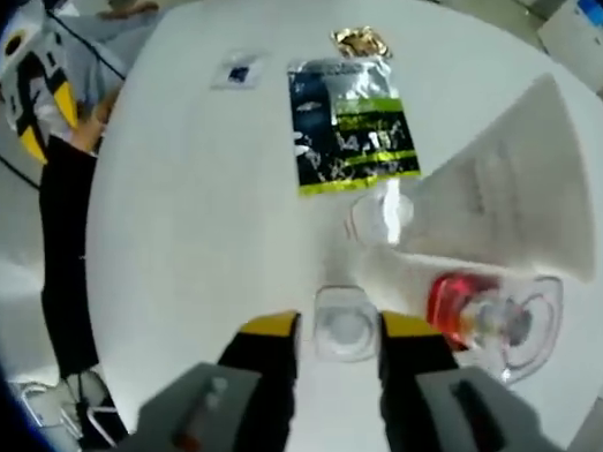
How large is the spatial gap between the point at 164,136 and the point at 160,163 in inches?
1.31

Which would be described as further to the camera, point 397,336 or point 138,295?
point 138,295

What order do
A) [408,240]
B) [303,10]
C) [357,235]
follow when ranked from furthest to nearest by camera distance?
[303,10] > [357,235] > [408,240]

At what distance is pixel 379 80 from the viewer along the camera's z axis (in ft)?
0.737

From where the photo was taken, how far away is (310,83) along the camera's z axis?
23.0 cm

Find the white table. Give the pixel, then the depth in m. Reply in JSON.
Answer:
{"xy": [183, 235], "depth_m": 0.226}

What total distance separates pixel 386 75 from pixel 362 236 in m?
0.211

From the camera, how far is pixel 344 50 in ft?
0.763

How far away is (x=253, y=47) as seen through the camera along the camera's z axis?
0.243 m

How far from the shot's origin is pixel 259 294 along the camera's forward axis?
21.7 centimetres

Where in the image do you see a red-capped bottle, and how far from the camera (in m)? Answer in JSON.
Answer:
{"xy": [459, 302], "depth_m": 0.081}

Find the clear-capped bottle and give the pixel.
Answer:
(341, 322)

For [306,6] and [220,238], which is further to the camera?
[306,6]

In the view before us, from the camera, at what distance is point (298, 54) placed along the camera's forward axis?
9.32 inches

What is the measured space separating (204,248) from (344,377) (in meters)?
0.185

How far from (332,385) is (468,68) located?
1.410 feet

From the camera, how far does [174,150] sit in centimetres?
23.6

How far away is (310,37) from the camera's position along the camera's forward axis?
0.239 metres

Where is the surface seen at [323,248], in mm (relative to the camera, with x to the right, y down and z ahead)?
(19, 20, 216)

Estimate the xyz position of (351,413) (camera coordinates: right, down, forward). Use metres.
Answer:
(0.043, 0.205, 0.200)
